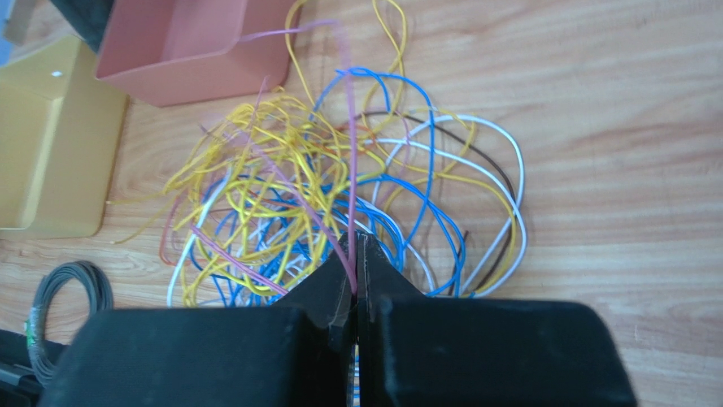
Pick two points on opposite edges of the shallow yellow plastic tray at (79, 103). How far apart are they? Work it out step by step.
Physical size ~ 20.5 cm
Opposite edges: (63, 38), (63, 237)
Apparent size = 237 - 38 = 199 px
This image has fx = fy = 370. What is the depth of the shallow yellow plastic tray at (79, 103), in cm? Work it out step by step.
Depth = focal length * physical size / apparent size = 370 * 20.5 / 199 = 38.1 cm
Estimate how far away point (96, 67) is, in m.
0.34
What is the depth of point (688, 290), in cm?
16.6
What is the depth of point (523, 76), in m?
0.22
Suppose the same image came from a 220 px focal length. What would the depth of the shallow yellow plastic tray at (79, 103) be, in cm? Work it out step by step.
Depth = focal length * physical size / apparent size = 220 * 20.5 / 199 = 22.7 cm
